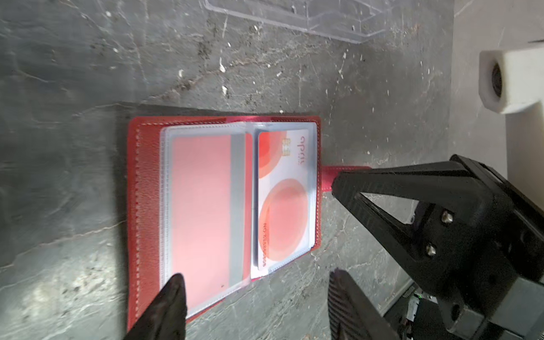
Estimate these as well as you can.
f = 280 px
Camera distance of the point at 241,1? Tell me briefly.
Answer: I'd estimate 16.6 cm.
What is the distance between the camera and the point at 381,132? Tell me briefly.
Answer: Looks like 35.6 cm.
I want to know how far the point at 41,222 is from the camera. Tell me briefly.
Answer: It's about 11.0 cm away.
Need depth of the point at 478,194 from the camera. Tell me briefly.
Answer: Around 15.8 cm.
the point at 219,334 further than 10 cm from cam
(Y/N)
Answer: Y
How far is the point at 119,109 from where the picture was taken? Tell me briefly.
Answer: The depth is 12.5 cm.
